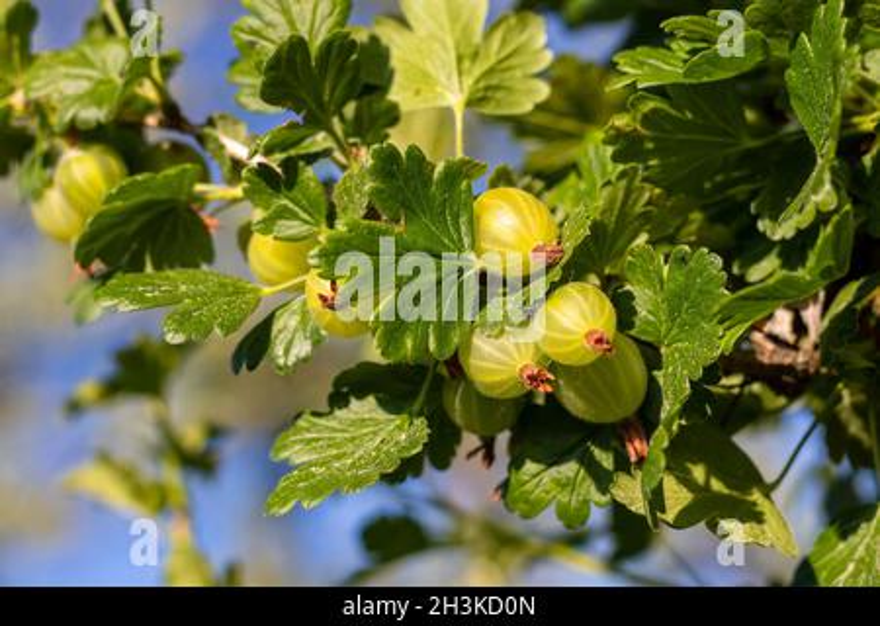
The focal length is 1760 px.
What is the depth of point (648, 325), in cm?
34.0
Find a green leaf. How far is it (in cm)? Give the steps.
Pixel: (675, 329)
Opposite edges: (656, 486), (681, 247)
Size in pixels = √((681 − 656)² + (486 − 247)²) = 240 px
True size ≈ 4.5 cm
Depth = focal length × true size / size in pixels = 1760 × 4.5 / 240 = 33.0 cm
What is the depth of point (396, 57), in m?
0.415
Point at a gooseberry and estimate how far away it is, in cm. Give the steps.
Pixel: (505, 364)
Opposite edges: (460, 351), (552, 378)
Size in pixels = √((552 − 460)² + (378 − 351)²) = 96 px
True size ≈ 1.8 cm
Depth = focal length × true size / size in pixels = 1760 × 1.8 / 96 = 33.0 cm
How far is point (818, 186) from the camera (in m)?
0.316
